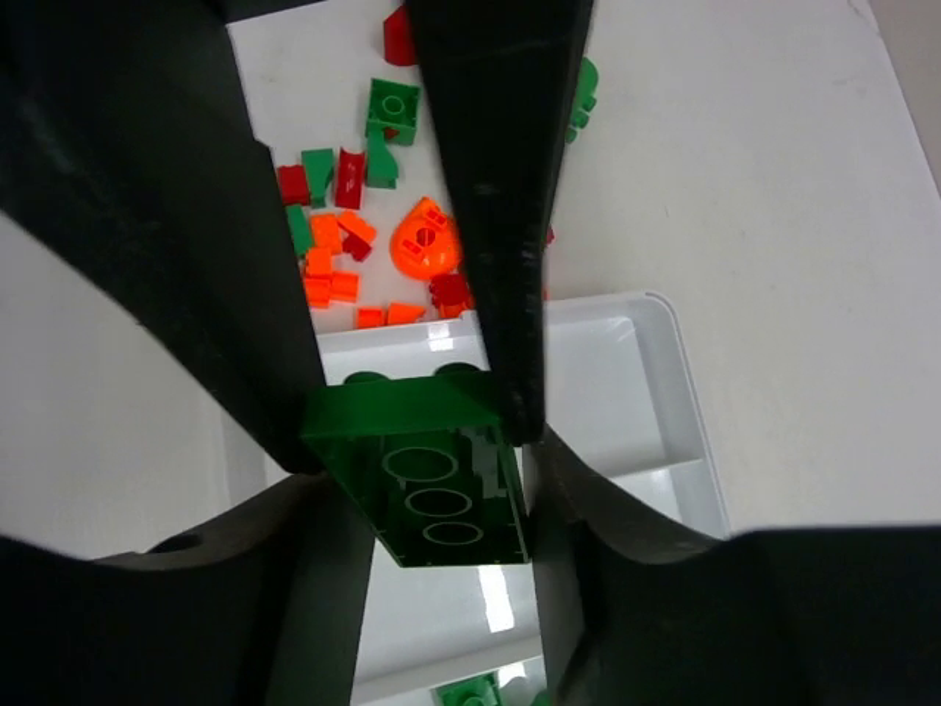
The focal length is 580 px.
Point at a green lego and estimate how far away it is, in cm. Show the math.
Pixel: (393, 102)
Opposite edges: (388, 140), (398, 82)
Apparent size = sqrt((398 - 388)^2 + (140 - 82)^2) = 59 px
Actual size: about 3.7 cm
Distance = focal length * actual size / apparent size = 580 * 3.7 / 59 = 36.4 cm
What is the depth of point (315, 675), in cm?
8.0
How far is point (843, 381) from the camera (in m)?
0.425
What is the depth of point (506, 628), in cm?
32.6
